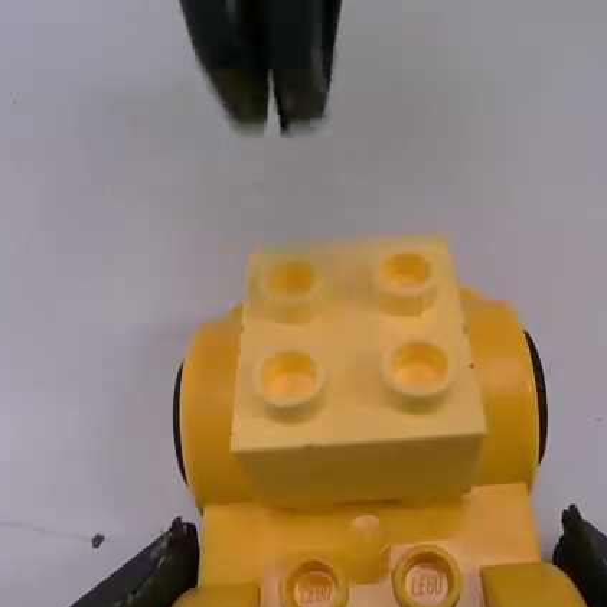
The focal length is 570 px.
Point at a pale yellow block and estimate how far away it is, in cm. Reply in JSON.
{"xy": [358, 392], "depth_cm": 7.3}
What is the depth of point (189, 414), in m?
0.088
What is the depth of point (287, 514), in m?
0.087
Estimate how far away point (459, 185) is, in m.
0.155
